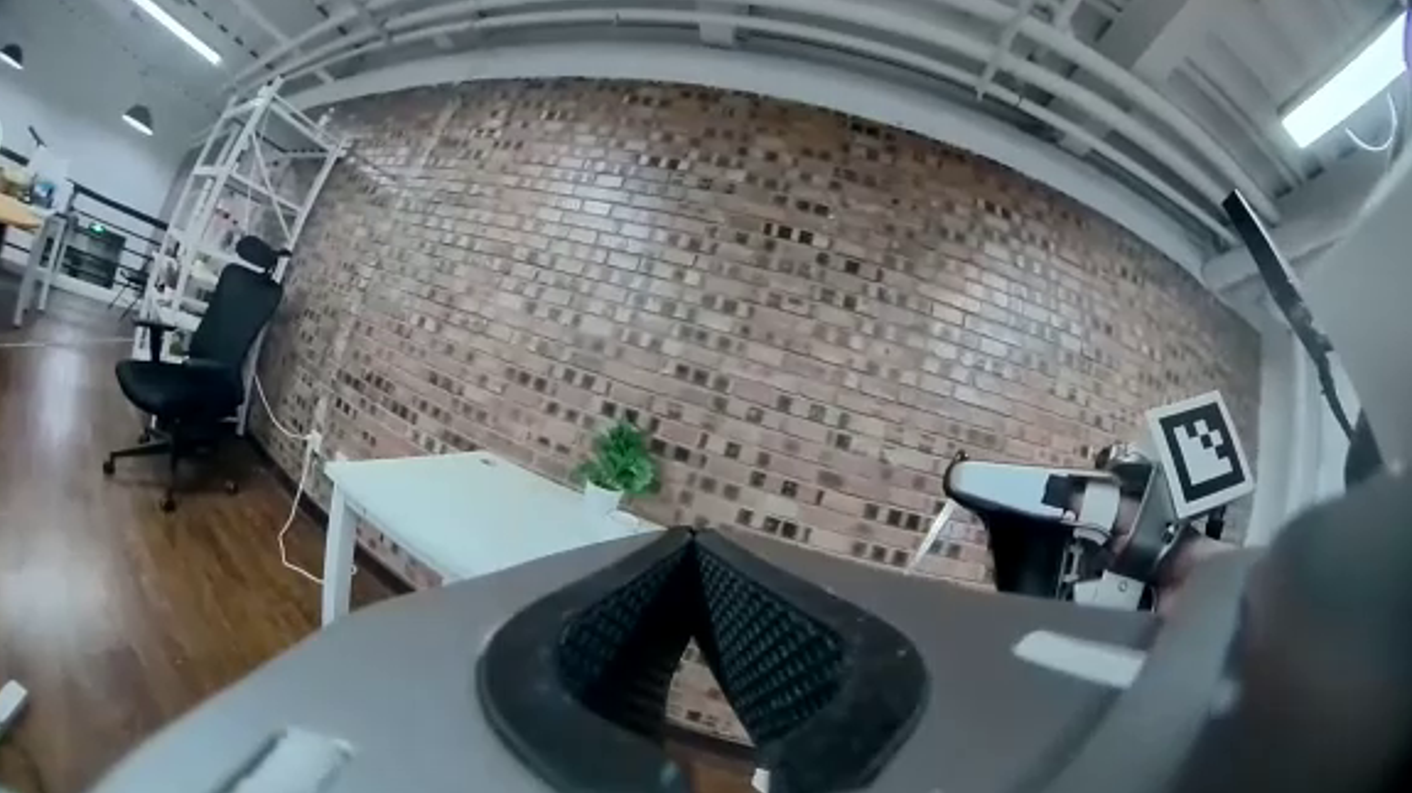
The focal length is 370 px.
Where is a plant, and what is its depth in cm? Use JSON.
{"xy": [622, 465], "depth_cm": 96.8}
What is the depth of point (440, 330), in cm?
128.5
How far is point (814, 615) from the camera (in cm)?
6.2
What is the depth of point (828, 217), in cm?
116.7
